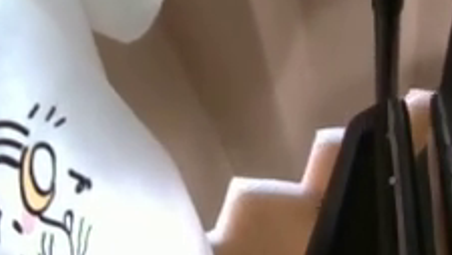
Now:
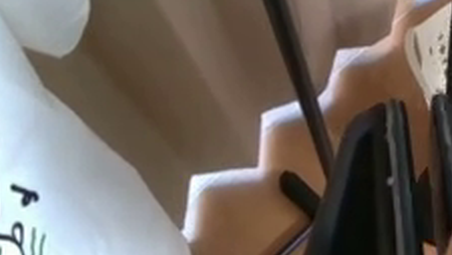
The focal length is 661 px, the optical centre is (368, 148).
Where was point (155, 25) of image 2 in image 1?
[243, 27]
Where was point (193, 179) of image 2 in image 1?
[237, 183]
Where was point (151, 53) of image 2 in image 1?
[231, 54]
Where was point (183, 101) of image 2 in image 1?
[249, 106]
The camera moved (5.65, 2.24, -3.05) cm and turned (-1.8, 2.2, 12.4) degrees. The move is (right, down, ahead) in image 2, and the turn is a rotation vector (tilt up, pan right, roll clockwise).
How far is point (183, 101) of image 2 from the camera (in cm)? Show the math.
Match in image 1: (249, 106)
Lens distortion: small
Corrected for the turn = (249, 106) rotated by (1.8, -2.2, -12.4) degrees = (214, 114)
Disparity in x = 214 - 183 = 31 px
Pixels from centre = 214 - 368 = -154 px
Depth = (focal length · move right - pixels from centre · move ahead) / disparity = (661 · 5.65 - (-154) · (-3.05)) / 31 = (3734.65 - 469.7) / 31 = 3264.95 / 31 = 105.3 cm
